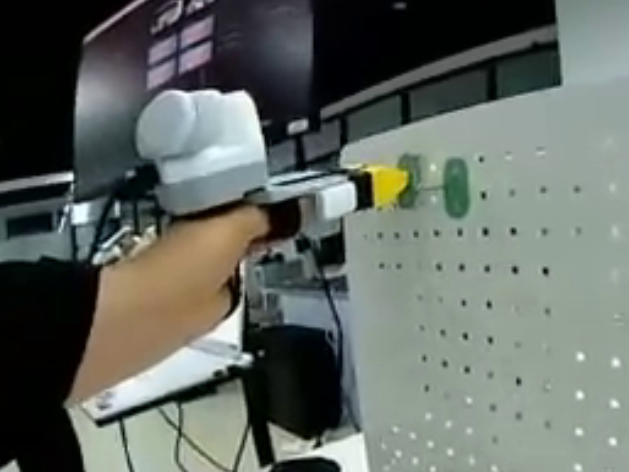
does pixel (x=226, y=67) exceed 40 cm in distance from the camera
Yes

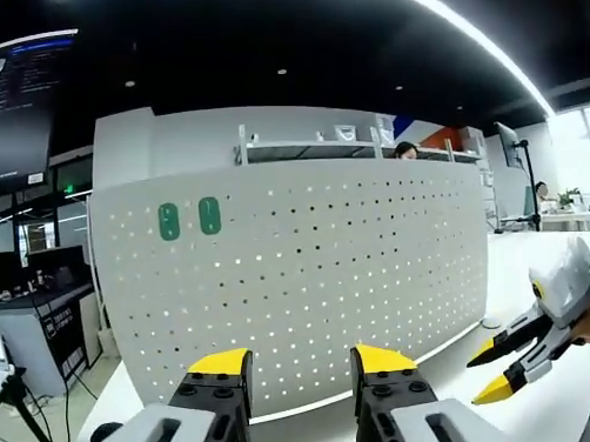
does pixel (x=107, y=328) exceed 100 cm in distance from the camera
Yes

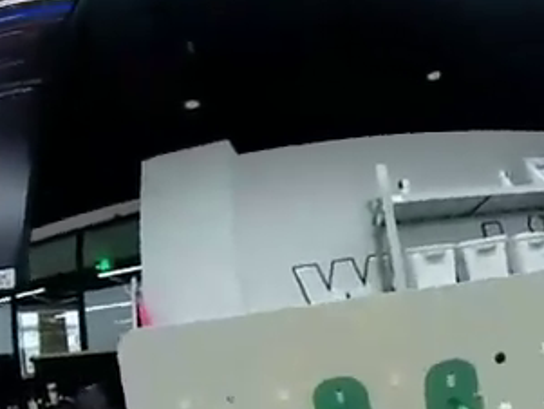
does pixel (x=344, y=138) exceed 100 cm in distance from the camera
Yes

